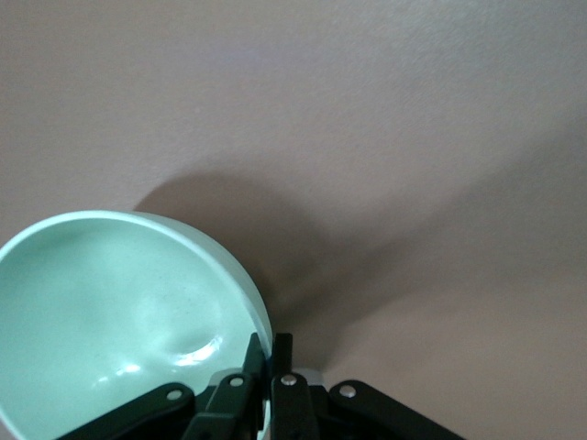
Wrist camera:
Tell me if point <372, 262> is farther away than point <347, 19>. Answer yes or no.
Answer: Yes.
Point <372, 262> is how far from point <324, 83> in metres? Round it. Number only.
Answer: 0.09
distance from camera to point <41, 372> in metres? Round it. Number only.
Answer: 0.17
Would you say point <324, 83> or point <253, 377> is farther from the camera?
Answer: point <324, 83>
